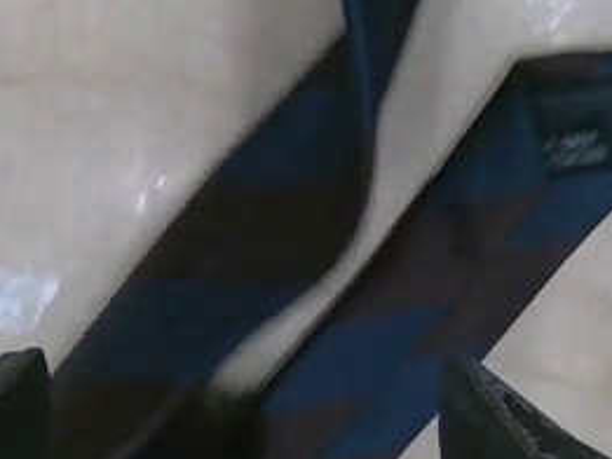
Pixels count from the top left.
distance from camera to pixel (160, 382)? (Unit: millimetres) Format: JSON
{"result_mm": 214}
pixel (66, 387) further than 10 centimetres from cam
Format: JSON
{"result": true}
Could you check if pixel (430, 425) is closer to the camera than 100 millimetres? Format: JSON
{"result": false}
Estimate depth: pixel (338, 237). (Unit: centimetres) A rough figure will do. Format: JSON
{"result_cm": 21}
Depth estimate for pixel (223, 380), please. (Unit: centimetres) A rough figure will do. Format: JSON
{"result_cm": 22}
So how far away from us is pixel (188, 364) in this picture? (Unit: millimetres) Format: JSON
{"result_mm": 214}
